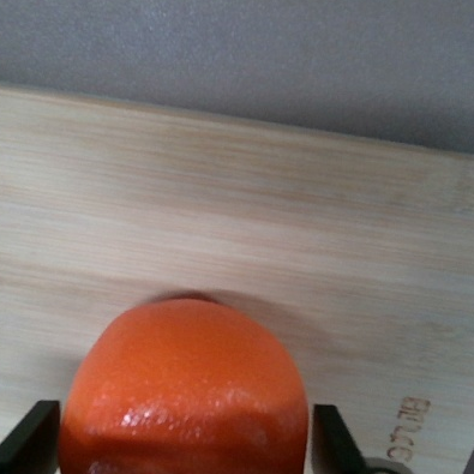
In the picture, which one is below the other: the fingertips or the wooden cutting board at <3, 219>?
the fingertips
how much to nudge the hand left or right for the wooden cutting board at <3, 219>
6.1 centimeters left
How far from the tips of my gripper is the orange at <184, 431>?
5.3 centimeters
